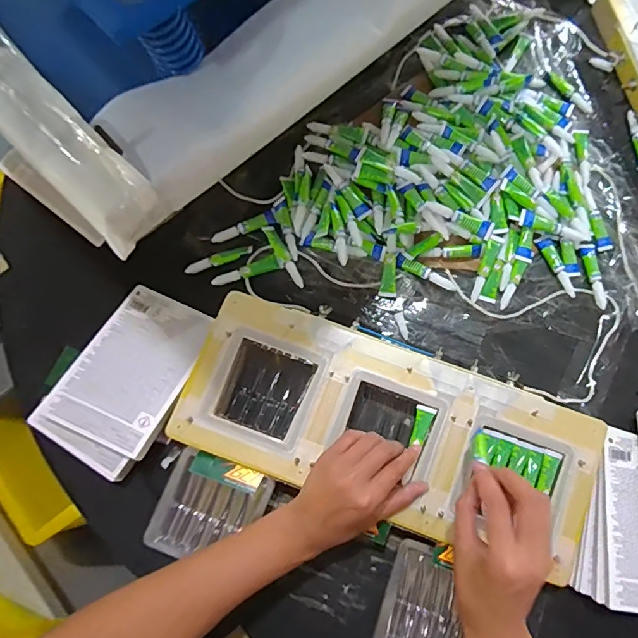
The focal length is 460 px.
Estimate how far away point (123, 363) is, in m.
0.50
